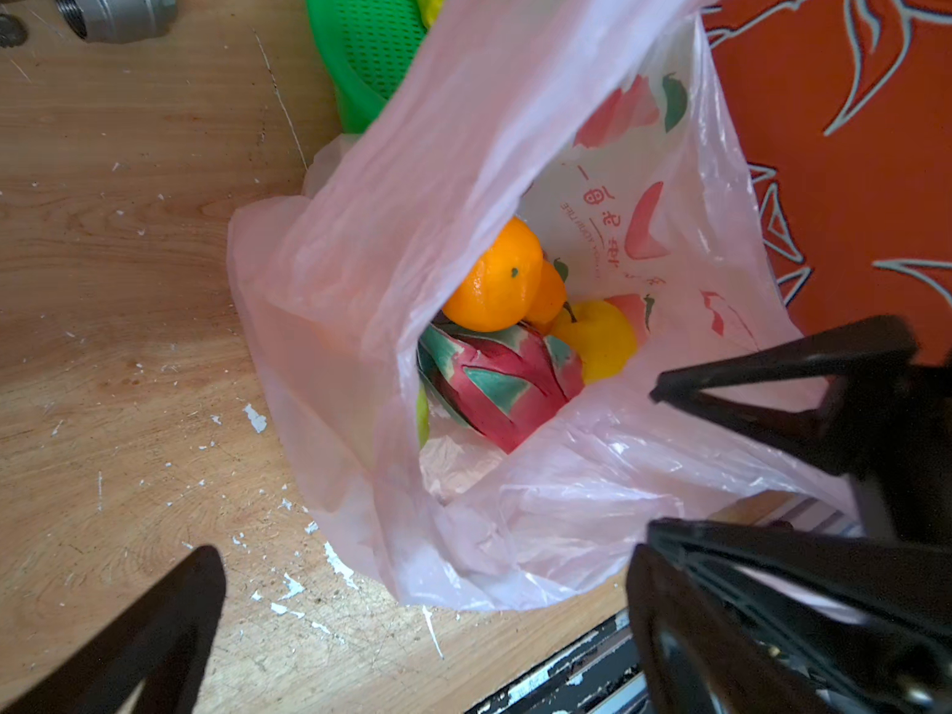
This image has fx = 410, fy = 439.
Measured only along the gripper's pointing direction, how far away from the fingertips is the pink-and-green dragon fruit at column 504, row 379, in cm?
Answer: 17.1 centimetres
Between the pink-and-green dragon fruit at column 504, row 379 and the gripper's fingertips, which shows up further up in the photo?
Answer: the pink-and-green dragon fruit at column 504, row 379
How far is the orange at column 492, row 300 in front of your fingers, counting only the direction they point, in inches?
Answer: 7.1 inches
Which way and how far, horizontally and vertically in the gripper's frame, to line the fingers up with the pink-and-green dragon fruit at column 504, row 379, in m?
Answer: right: 0.058 metres / down: 0.063 metres
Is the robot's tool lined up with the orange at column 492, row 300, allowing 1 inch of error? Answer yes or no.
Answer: no
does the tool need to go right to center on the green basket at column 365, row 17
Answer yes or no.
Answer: no
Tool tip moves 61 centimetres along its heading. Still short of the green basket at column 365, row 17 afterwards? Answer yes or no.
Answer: no
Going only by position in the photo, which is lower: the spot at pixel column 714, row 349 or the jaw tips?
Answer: the jaw tips
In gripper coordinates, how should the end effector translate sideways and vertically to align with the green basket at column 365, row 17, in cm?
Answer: left: 4.9 centimetres / up: 16.0 centimetres
